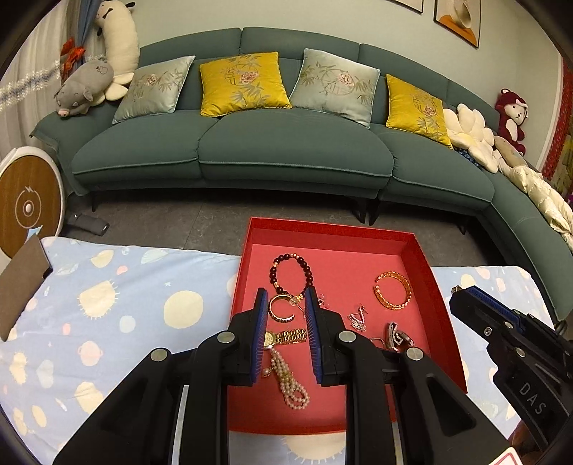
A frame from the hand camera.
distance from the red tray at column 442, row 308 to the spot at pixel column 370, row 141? Close to 72.6 centimeters.
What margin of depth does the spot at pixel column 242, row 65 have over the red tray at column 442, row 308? 61.2 centimeters.
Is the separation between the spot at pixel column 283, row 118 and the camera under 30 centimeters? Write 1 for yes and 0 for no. 0
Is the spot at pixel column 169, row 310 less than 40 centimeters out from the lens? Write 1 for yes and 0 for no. 1
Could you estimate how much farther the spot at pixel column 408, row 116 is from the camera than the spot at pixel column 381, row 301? 63.1 centimeters behind.
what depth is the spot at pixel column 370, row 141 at Around 75.4 centimeters.
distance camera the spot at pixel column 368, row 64 94.6 centimeters, roughly.
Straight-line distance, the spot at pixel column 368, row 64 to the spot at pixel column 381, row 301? Estimated: 136.4 centimeters.
